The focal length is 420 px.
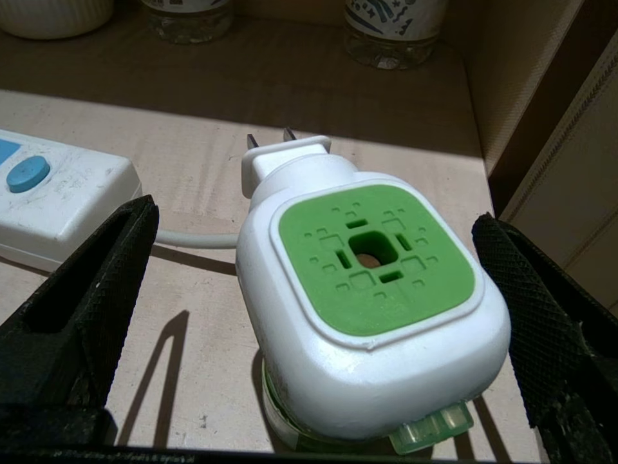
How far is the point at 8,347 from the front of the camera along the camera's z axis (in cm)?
6.4

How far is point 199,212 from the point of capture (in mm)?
204

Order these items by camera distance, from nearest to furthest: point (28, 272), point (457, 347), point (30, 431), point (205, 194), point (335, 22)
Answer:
1. point (30, 431)
2. point (457, 347)
3. point (28, 272)
4. point (205, 194)
5. point (335, 22)

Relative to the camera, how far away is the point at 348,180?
0.101 metres

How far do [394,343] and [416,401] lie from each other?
0.036ft

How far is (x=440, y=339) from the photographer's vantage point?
7.6 centimetres

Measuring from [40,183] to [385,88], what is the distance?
0.220m

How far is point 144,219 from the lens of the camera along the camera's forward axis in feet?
0.341

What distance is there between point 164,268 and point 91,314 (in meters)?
0.108

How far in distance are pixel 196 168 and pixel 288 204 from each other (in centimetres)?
14.6

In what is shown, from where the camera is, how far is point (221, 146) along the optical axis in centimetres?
23.7

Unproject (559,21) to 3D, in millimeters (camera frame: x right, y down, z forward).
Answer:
(105, -88, 182)

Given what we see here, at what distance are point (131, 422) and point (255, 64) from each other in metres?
0.247

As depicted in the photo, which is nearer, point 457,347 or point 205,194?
point 457,347

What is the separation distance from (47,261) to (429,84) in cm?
25.9

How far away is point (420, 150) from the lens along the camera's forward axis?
25.0 centimetres

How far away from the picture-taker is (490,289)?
0.085 m

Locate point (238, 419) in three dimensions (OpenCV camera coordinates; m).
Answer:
(-0.025, 0.066, 0.145)

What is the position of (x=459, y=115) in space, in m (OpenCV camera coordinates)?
(0.096, -0.074, 0.274)

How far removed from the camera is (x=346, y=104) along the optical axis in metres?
0.275

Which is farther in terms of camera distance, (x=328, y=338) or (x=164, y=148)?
(x=164, y=148)

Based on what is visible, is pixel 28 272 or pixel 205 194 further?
pixel 205 194

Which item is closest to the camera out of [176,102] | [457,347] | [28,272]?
[457,347]
